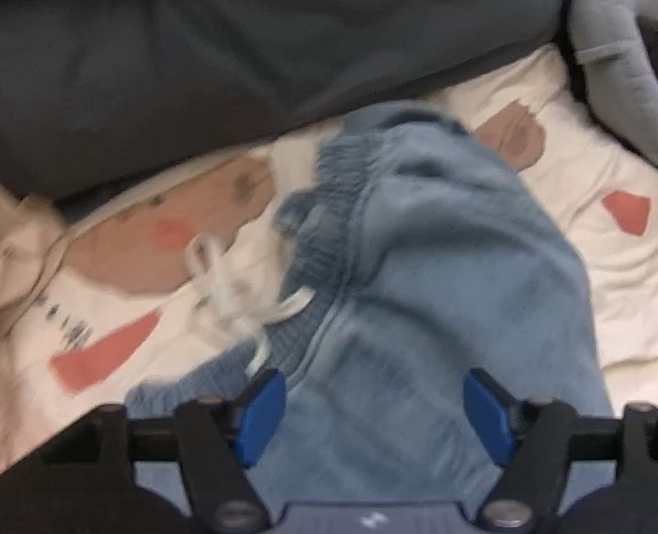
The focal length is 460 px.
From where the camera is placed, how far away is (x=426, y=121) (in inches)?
12.37

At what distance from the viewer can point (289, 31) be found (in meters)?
0.33

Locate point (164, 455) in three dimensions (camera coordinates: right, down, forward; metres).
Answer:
(-0.036, 0.040, 0.088)

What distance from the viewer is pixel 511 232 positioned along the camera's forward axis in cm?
28.5

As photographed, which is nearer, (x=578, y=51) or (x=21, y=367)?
(x=21, y=367)

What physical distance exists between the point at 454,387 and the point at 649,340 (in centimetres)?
27.3

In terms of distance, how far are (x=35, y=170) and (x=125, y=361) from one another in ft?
0.52

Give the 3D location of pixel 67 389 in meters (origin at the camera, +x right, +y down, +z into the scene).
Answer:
(-0.192, 0.088, 0.283)

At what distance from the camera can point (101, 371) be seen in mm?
298

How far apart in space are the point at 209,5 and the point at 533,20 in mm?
335

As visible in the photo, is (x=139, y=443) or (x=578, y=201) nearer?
(x=139, y=443)

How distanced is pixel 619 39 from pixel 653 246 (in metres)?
0.24

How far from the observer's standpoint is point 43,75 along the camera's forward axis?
243 mm

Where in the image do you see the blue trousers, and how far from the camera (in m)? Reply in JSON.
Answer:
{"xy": [427, 267], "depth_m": 0.293}

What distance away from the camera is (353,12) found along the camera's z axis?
33.7 centimetres

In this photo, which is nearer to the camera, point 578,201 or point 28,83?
point 28,83

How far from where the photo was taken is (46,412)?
26.9 centimetres

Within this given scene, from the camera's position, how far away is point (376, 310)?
30.5cm
